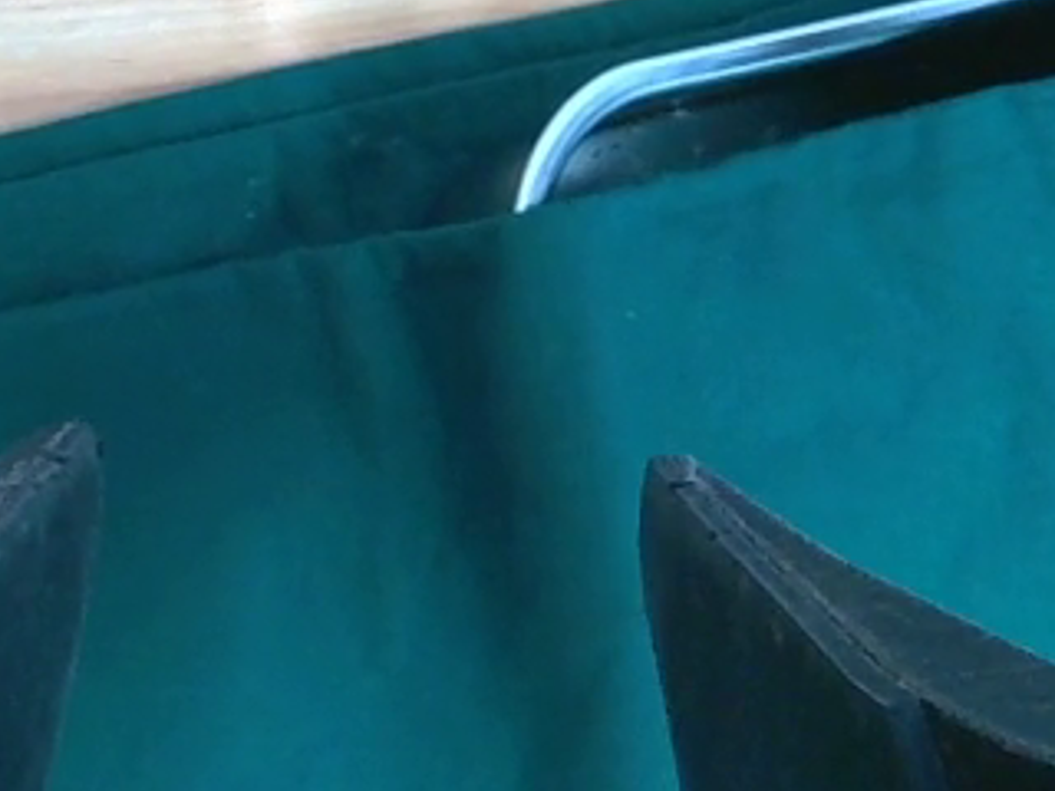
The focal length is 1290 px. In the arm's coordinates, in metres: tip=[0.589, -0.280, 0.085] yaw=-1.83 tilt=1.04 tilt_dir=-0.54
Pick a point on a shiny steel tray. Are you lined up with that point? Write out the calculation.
Shiny steel tray: pixel (845, 51)
Spot straight below the gripper: (207, 458)
Offset right in the picture ≈ 0.123 m
Offset up in the picture ≈ 0.081 m
Picture right, in the arm's axes = (cos(yaw), sin(yaw)) = (cos(-1.83), sin(-1.83)) = (-0.256, -0.967)
Picture up, in the arm's axes = (-sin(yaw), cos(yaw)) = (0.967, -0.256)
Move = offset right * picture right + offset up * picture up = 0.123 * (-0.256, -0.967) + 0.081 * (0.967, -0.256) = (0.047, -0.140) m
New position = tip + move = (0.589, -0.280) + (0.047, -0.140) = (0.636, -0.420) m
Length of the move = sqrt(0.047^2 + (-0.140)^2) = 0.148 m
Lined up (within 0.02 m)? 0.148 >= 0.02, so no
